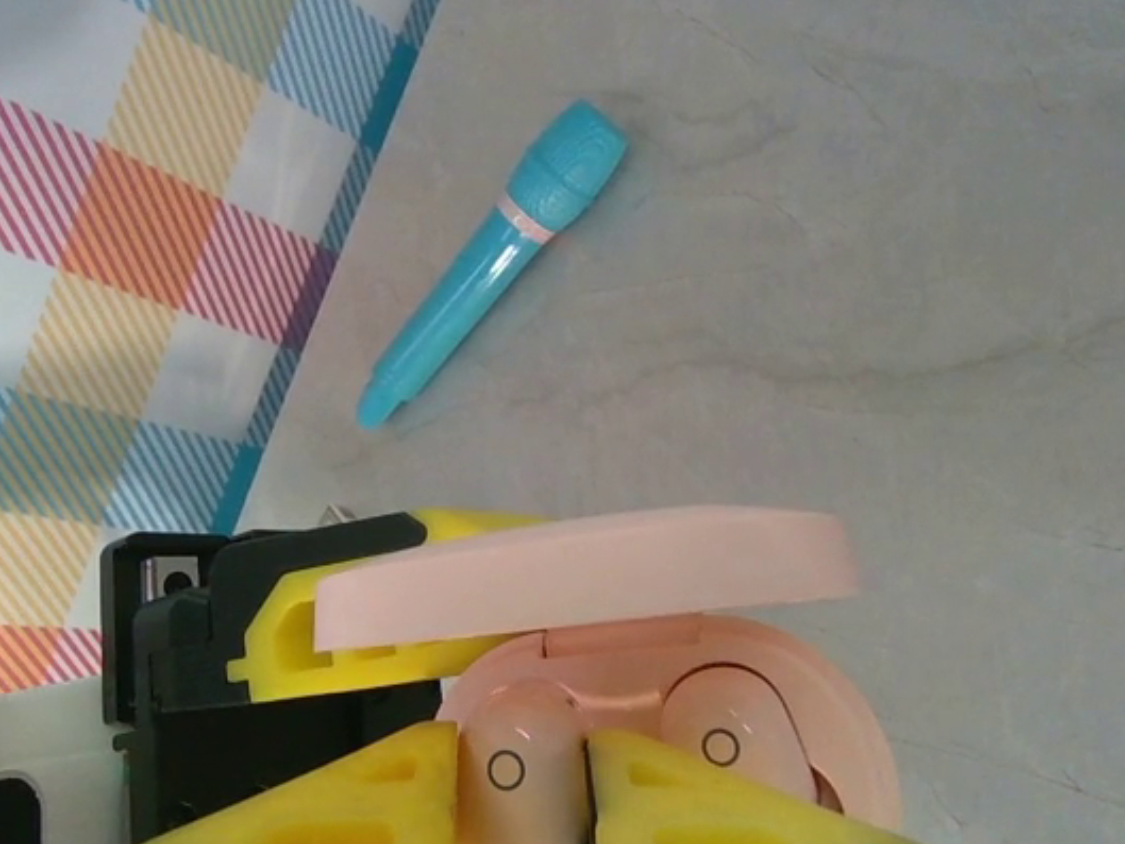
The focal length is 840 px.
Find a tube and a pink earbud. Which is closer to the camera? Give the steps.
Tube: pixel (490, 294), depth ≈ 47.6 cm
Pink earbud: pixel (519, 766), depth ≈ 8.3 cm
Depths: 8.3 < 47.6
Closer to the camera: pink earbud
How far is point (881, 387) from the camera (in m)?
0.340
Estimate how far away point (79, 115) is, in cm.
53.1
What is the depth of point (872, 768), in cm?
9.1
